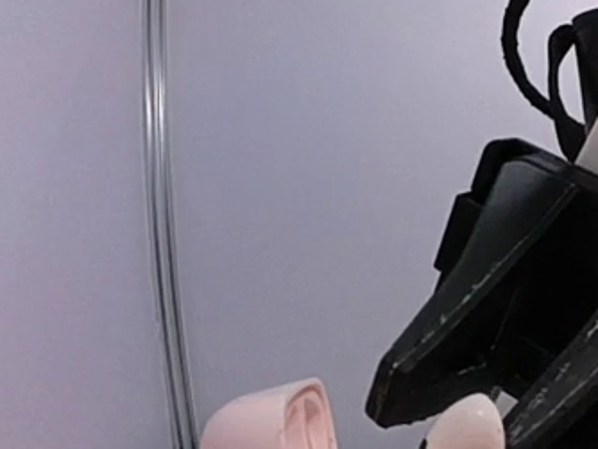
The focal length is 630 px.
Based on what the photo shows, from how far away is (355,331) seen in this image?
87.7 cm

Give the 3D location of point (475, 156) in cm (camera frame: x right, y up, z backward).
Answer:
(22.4, 8.8, -78.3)

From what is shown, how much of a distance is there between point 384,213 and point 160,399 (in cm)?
48.0

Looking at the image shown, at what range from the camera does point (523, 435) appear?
0.113m

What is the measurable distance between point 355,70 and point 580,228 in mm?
732

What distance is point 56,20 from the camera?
83.3 cm

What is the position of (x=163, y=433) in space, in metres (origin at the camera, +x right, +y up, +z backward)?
(-0.230, -0.342, -0.996)

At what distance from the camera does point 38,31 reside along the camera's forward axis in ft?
2.638

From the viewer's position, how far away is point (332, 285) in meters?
0.889

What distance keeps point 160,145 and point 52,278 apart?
0.293 meters

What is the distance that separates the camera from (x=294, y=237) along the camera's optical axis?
0.913 m

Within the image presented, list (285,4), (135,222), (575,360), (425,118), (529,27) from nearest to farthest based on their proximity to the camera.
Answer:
1. (575,360)
2. (529,27)
3. (425,118)
4. (285,4)
5. (135,222)

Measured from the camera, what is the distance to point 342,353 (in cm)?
88.7

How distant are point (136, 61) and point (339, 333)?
1.760 feet

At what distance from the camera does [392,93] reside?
83.1 centimetres

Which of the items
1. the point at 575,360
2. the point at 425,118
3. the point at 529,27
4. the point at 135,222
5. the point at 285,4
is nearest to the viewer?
the point at 575,360

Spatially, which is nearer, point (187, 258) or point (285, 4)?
point (285, 4)

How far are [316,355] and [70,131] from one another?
47.8cm

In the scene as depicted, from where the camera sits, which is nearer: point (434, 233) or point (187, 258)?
point (434, 233)

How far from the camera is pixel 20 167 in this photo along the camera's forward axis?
78.0 cm

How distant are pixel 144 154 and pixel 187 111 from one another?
0.098 m

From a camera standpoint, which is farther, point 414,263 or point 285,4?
point 285,4

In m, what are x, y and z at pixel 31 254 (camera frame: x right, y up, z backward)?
(-0.357, -0.038, -0.792)
